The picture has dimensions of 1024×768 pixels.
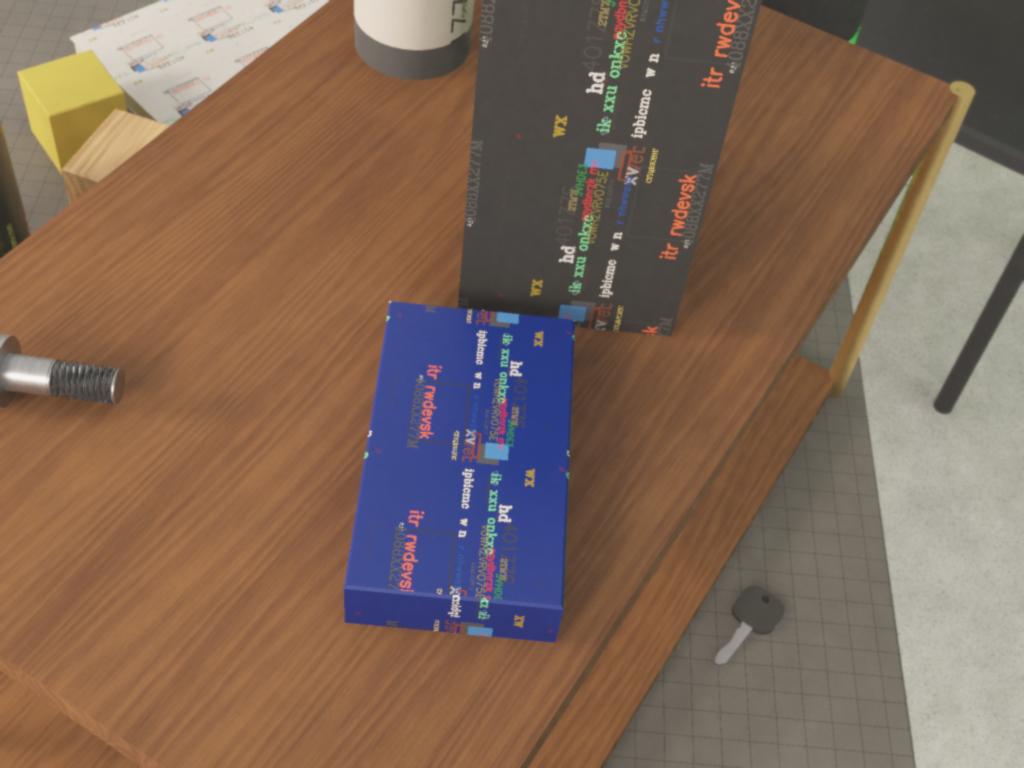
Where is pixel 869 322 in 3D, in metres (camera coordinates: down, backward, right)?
(-0.031, -0.681, 0.180)

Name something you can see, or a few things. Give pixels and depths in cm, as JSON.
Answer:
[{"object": "key", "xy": [752, 618], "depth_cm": 63.5}, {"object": "bolt", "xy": [55, 377], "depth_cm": 41.9}]

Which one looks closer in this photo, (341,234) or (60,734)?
(341,234)

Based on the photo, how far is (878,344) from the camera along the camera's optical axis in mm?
2020

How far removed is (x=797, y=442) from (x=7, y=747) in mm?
396

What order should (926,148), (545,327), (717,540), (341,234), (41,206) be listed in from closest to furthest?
(545,327), (341,234), (926,148), (717,540), (41,206)

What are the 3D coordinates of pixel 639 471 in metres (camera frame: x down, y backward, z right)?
(0.028, -0.433, 0.041)

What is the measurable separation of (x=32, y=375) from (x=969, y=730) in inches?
57.72

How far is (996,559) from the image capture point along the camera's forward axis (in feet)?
5.887

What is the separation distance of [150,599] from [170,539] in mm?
21

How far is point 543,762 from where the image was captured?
0.571 meters

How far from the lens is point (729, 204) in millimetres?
516

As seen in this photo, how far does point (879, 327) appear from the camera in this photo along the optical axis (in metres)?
2.042

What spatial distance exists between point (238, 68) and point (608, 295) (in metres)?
0.461

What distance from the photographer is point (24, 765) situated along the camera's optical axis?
551mm

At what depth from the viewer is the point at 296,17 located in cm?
87.3

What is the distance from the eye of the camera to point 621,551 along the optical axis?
414 millimetres

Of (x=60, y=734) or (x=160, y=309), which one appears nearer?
(x=160, y=309)
